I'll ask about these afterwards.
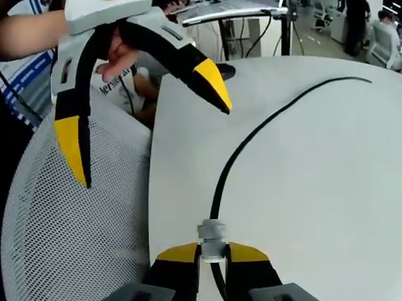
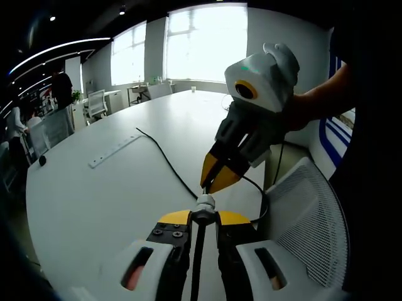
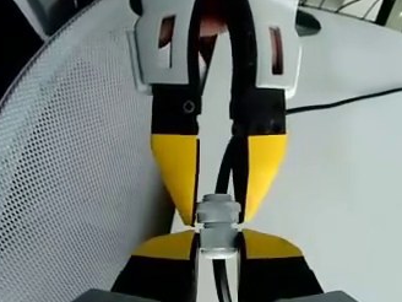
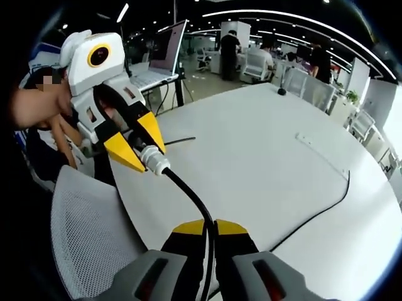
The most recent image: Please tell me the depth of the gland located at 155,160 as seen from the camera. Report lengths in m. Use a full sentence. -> Seen from the camera, the gland located at 155,160 lies at a depth of 0.119 m.
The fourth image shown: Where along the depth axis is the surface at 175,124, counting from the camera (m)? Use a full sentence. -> The picture puts the surface at 175,124 at a depth of 0.460 m.
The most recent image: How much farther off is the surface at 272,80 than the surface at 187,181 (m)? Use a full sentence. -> The extra depth of the surface at 272,80 over the surface at 187,181 is 2.270 m.
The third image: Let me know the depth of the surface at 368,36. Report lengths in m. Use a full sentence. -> The range from the camera to the surface at 368,36 is 0.406 m.
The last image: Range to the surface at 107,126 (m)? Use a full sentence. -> The surface at 107,126 has a depth from the camera of 0.114 m.
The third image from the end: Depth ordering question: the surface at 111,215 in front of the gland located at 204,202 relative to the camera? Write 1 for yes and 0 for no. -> 0
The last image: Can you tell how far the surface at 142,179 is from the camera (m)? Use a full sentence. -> Relative to the camera, the surface at 142,179 sits at a depth of 0.306 m.
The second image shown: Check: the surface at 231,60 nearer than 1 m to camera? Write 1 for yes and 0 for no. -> 0
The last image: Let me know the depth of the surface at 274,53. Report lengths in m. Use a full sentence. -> Measured from the camera, the surface at 274,53 is 2.386 m away.
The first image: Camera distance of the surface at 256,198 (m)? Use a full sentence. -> Looking through the camera, the surface at 256,198 is about 0.195 m away.
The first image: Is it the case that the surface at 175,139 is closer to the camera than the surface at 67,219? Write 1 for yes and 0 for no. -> 0
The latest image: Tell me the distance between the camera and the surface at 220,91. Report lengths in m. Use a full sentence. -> The camera is separated from the surface at 220,91 by 2.554 m.
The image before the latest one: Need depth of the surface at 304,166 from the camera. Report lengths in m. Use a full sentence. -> The camera is separated from the surface at 304,166 by 0.290 m.
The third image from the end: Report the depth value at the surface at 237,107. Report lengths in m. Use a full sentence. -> The surface at 237,107 sits 0.175 m from the camera.
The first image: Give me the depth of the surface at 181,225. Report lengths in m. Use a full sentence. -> Seen from the camera, the surface at 181,225 lies at a depth of 0.195 m.
